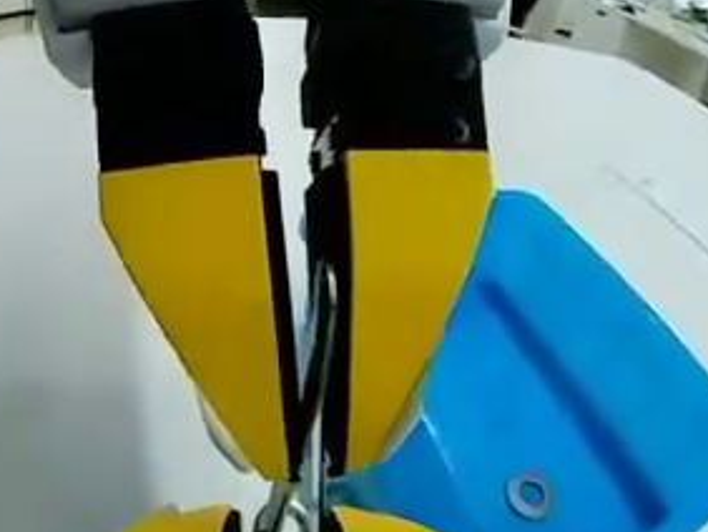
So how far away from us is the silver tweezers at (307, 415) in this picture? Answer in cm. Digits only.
8.1
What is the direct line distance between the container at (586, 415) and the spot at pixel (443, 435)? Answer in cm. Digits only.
6.9
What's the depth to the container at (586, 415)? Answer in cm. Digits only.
20.7
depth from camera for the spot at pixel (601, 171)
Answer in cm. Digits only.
43.2
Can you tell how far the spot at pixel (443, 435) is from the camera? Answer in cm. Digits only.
19.1
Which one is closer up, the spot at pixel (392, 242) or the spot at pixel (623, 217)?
spot at pixel (392, 242)
